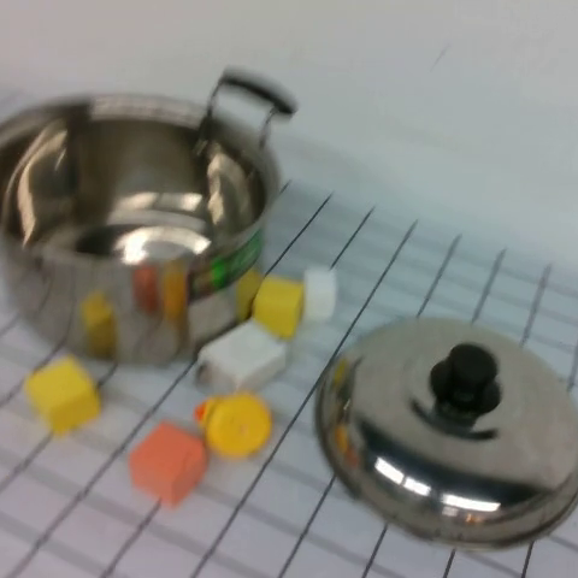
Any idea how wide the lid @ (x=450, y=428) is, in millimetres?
208 millimetres

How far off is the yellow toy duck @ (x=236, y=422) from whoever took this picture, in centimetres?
51.3 centimetres

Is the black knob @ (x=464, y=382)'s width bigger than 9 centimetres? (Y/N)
N

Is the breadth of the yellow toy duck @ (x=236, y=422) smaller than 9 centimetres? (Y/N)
Y

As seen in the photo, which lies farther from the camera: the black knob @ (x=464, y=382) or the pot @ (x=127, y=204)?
the pot

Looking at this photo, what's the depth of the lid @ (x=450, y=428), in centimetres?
51.8 centimetres

